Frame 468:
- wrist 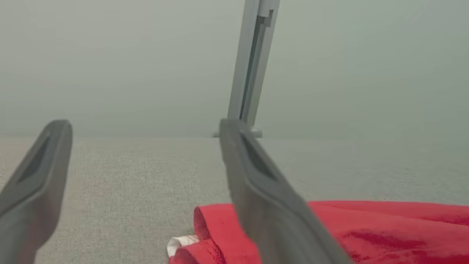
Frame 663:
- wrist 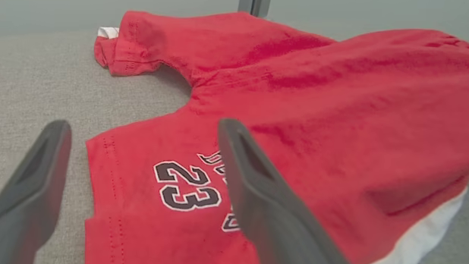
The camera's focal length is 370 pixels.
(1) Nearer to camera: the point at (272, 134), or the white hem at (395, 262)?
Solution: the white hem at (395, 262)
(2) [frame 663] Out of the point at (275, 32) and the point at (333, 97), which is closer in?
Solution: the point at (333, 97)
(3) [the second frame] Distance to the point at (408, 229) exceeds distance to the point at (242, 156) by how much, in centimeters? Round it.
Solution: 13 cm
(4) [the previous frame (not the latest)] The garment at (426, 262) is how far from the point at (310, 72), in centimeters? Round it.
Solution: 59 cm
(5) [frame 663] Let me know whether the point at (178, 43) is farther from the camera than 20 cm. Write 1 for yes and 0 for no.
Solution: 1
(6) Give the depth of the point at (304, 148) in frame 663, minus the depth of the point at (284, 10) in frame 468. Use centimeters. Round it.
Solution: -52 cm
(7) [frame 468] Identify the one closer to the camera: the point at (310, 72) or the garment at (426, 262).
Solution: the garment at (426, 262)
